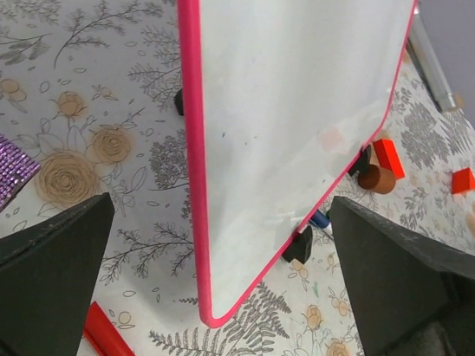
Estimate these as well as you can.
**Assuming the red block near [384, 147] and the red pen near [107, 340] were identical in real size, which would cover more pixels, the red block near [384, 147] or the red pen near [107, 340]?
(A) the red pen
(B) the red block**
A

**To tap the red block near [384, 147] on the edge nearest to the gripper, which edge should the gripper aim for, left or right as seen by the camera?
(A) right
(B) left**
B

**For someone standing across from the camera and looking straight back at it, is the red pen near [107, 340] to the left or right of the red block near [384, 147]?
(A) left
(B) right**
B

